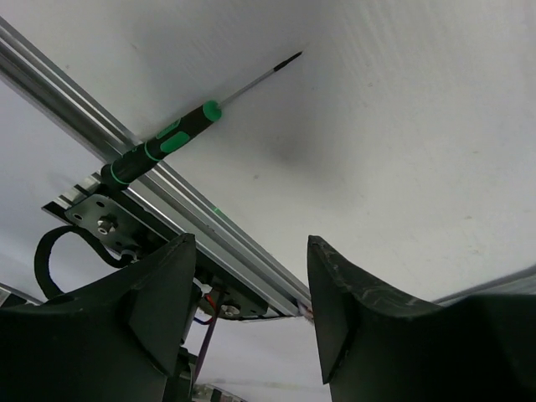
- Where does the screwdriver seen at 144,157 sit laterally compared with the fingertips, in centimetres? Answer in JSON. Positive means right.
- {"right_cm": -6.1}
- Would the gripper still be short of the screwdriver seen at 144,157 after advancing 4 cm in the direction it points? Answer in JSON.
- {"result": true}
